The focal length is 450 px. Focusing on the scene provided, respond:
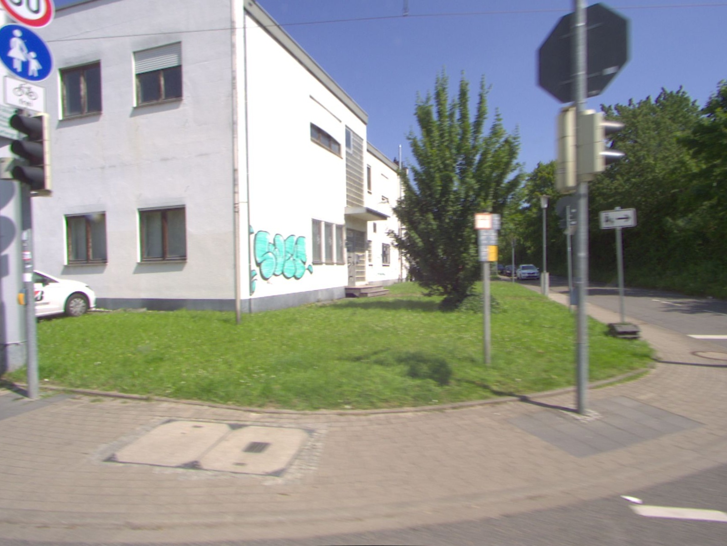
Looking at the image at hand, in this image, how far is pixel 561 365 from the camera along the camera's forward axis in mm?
6016

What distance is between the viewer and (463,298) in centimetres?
1152

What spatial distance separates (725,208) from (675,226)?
3.78 meters

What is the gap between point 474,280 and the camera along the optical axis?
1162cm

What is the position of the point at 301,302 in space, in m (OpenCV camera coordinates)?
(-2.07, 0.95, 14.98)

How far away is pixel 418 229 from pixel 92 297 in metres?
8.74

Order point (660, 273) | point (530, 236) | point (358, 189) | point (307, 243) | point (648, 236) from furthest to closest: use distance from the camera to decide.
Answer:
point (530, 236), point (648, 236), point (660, 273), point (358, 189), point (307, 243)

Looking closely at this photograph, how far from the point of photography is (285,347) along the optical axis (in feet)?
23.1

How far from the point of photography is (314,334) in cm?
813

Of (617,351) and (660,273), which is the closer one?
(617,351)

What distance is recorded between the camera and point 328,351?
22.3 ft

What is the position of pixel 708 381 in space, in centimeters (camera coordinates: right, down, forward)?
(470, 142, 599)

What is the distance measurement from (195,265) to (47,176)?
7240 millimetres

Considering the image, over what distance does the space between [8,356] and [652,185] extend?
3371 cm

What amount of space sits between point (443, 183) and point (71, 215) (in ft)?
36.9

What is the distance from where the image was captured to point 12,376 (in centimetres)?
599

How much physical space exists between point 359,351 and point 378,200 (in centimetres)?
2174

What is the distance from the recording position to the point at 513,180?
11.7 meters

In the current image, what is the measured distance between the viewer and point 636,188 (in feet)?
97.0

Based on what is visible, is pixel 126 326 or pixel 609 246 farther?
pixel 609 246

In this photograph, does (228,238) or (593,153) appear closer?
(593,153)

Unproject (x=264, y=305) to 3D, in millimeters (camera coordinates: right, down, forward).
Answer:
(-2845, 912, 12811)

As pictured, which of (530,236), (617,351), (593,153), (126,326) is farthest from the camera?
(530,236)
